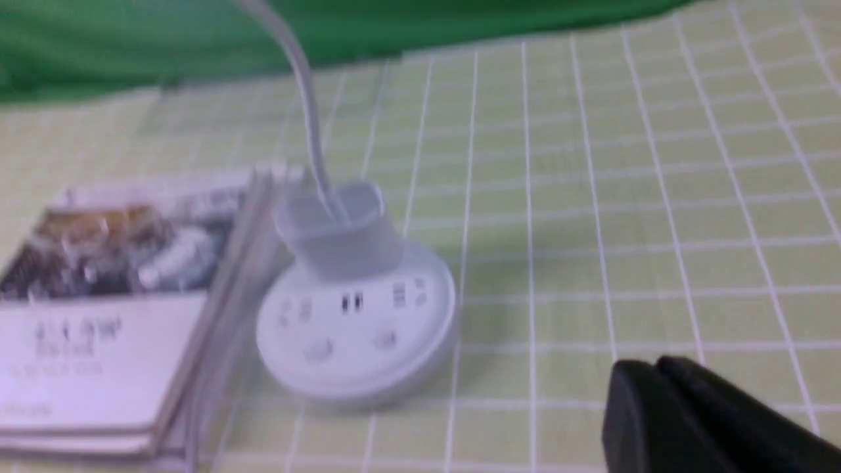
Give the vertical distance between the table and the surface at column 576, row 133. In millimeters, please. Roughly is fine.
It's 0 mm up.
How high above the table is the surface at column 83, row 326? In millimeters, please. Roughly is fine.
It's 43 mm up.
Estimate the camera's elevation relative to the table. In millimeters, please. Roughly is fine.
The camera is at 327 mm.
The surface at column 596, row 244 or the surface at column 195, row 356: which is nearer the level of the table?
The surface at column 596, row 244 is lower.
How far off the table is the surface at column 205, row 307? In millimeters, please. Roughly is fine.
It's 37 mm up.
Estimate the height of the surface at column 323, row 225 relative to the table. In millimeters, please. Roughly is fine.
Its height is 75 mm.
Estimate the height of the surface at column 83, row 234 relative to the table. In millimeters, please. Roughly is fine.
Its height is 46 mm.
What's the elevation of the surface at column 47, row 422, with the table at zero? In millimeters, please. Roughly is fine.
It's 44 mm up.
